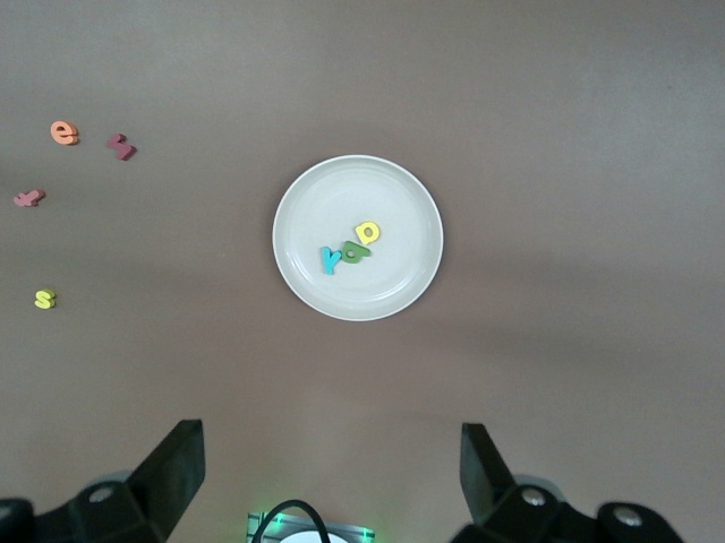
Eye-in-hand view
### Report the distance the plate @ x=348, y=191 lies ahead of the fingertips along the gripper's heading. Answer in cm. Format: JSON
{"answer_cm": 36.5}

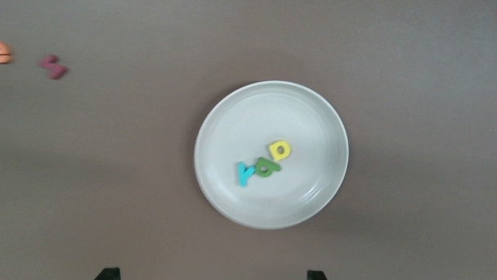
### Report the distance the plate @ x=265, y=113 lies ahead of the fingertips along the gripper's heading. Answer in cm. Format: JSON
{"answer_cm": 25.8}

